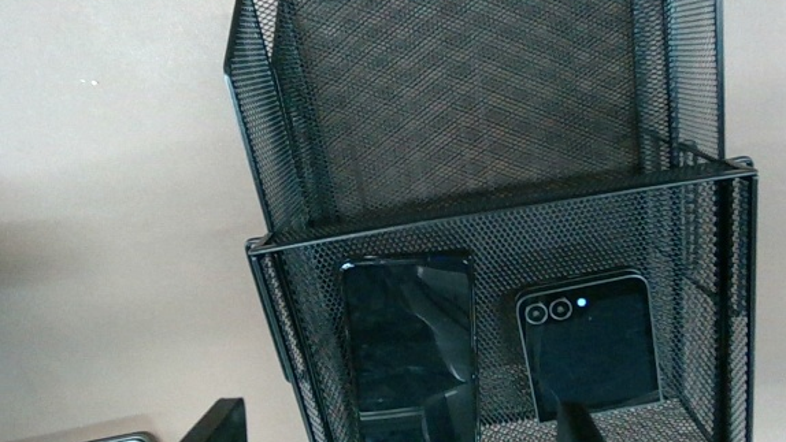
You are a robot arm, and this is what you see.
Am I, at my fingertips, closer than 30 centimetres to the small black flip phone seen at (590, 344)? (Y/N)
Y
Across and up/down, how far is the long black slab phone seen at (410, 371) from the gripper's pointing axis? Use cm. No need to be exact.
1 to the left, 4 down
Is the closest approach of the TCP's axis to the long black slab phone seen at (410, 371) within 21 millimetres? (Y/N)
N
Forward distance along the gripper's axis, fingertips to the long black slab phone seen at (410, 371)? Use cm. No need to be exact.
13
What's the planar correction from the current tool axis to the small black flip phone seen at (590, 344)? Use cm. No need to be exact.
9 to the right, 2 down
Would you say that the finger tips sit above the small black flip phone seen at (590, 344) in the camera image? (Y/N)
N
